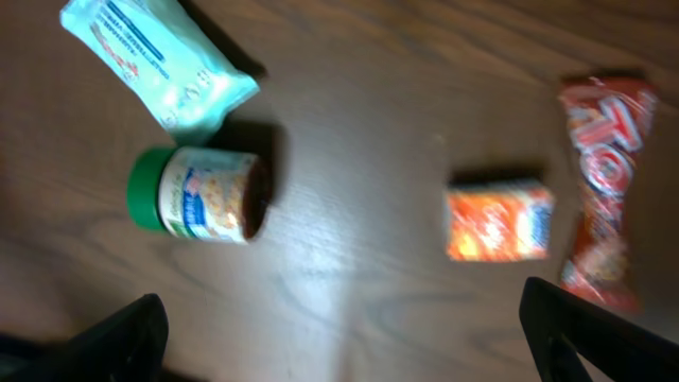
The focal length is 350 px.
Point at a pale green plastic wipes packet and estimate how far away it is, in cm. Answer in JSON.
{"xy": [142, 35], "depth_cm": 23.5}
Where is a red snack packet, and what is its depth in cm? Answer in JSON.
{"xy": [609, 102], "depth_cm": 22.3}
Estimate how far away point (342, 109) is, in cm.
26.1
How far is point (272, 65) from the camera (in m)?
0.256
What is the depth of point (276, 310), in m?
0.333
